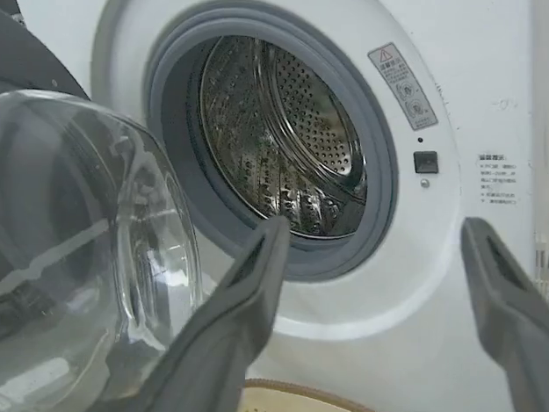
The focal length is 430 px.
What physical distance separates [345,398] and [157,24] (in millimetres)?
511

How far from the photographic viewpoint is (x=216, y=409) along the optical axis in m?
0.070

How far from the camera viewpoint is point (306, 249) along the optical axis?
1.830 feet

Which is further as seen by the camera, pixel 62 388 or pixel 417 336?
pixel 417 336

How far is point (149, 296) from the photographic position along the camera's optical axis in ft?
1.372

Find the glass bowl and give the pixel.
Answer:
[39,263]

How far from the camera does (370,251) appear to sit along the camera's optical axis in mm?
475

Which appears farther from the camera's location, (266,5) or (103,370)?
(266,5)

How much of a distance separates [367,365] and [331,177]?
45.9 centimetres

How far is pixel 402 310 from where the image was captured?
0.474 meters

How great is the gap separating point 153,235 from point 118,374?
4.78 inches

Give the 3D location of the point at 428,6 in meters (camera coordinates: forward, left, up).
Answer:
(0.308, -0.114, 0.150)

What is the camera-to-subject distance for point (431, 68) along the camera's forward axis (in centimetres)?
32.7

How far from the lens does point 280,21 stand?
40.8 centimetres

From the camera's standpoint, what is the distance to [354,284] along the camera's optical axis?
51.3 cm

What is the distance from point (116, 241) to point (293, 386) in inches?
13.81

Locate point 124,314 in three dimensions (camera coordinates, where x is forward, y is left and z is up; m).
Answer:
(0.395, 0.124, -0.092)
